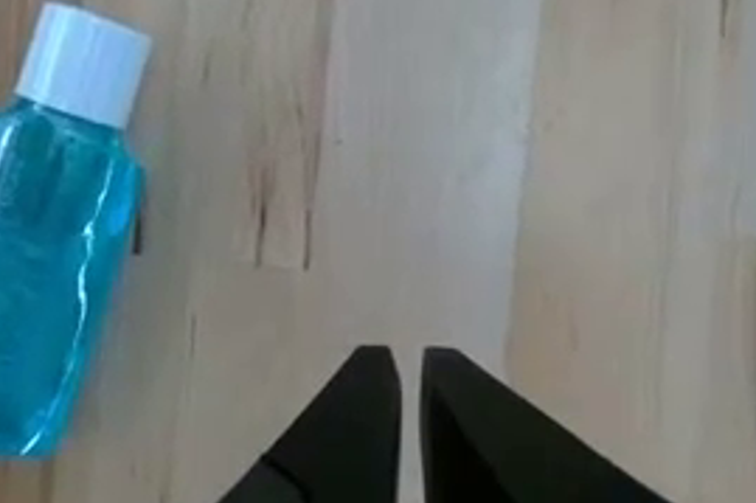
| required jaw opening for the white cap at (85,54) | 2 centimetres |
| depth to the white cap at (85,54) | 18 centimetres |
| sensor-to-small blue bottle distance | 18 centimetres |
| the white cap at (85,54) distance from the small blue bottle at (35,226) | 3 centimetres |
